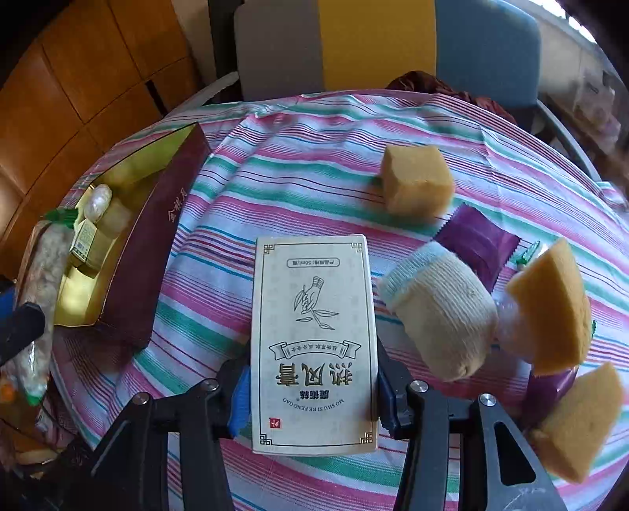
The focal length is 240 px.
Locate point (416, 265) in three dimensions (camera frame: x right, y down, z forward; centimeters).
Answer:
(5.8, -0.5, 12.6)

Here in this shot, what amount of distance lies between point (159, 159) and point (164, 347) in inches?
11.50

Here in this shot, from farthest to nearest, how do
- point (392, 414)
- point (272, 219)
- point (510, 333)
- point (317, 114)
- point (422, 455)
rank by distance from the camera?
point (317, 114) > point (272, 219) > point (510, 333) > point (392, 414) > point (422, 455)

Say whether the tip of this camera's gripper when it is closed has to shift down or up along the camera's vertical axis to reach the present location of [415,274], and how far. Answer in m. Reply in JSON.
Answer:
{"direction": "up", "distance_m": 0.037}

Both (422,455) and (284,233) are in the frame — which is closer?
(422,455)

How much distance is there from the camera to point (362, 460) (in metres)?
0.109

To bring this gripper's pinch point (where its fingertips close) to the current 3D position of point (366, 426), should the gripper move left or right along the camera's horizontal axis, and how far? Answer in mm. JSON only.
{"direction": "right", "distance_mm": 20}

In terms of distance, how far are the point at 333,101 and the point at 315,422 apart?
1.229ft

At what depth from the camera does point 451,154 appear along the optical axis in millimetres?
220

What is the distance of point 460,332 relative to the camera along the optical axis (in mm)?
102

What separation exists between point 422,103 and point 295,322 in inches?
14.84

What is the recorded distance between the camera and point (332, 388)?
85mm

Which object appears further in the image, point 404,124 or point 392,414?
point 404,124

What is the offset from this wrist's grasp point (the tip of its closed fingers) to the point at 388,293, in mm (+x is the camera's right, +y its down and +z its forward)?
(41, -26, 1)

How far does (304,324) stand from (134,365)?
0.167 meters

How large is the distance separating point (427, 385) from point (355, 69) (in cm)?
88.0

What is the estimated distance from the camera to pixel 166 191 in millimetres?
188

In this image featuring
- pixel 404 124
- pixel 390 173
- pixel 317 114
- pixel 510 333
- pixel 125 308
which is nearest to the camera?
pixel 510 333

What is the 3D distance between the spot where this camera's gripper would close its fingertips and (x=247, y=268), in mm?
85

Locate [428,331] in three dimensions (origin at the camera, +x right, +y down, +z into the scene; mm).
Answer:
(60, 30, 114)

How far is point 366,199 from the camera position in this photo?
201 millimetres

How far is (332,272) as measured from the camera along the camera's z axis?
0.104m

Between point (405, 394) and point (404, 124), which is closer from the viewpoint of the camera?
point (405, 394)

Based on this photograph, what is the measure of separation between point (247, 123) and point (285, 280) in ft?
1.028

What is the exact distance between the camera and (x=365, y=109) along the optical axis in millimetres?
276

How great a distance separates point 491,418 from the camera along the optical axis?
0.052 m

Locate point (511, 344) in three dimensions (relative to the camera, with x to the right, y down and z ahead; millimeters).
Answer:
(116, 40, 101)
